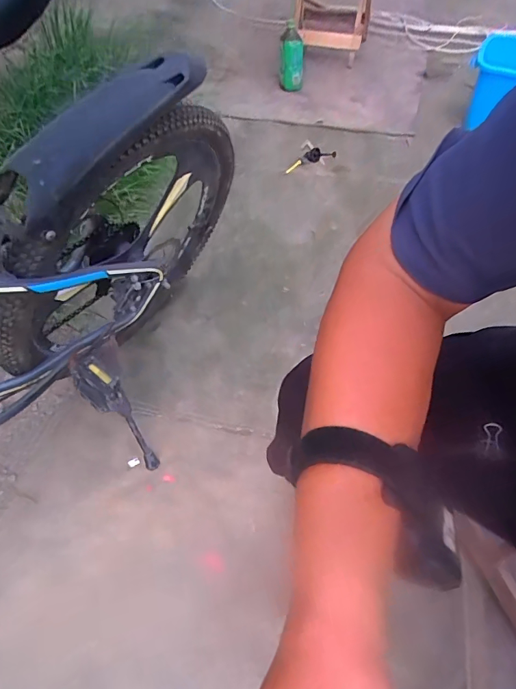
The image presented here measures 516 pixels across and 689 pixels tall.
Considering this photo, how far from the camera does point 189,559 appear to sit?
2.358 ft

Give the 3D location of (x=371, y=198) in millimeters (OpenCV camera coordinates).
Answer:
(308, -394, 1192)

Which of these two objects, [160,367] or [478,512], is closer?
[478,512]

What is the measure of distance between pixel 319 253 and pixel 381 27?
4.511 ft

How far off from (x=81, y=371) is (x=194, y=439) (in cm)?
28.0

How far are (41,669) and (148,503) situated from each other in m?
0.260

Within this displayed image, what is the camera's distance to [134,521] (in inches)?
29.50

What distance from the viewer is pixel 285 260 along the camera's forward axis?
43.70 inches

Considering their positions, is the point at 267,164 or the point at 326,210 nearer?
the point at 326,210

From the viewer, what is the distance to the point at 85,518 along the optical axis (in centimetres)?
74.2

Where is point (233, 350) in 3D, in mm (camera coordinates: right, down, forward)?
(-54, 13, 963)

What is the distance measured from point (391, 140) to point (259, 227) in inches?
21.97

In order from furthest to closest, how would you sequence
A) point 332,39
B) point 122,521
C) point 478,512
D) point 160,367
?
point 332,39 → point 160,367 → point 122,521 → point 478,512

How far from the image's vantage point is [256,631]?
65.9cm

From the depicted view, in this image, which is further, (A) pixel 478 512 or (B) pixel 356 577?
(A) pixel 478 512

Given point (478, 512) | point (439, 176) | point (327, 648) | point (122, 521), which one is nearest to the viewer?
point (327, 648)

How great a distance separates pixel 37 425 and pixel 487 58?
1545 mm

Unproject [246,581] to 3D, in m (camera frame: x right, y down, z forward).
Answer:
(-0.018, 0.375, 0.698)

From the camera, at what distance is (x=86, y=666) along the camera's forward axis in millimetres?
632

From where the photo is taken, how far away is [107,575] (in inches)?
27.36

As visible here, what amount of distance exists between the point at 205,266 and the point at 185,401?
1.282ft

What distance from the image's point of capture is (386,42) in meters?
1.760

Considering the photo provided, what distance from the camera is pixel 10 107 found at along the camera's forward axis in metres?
1.187
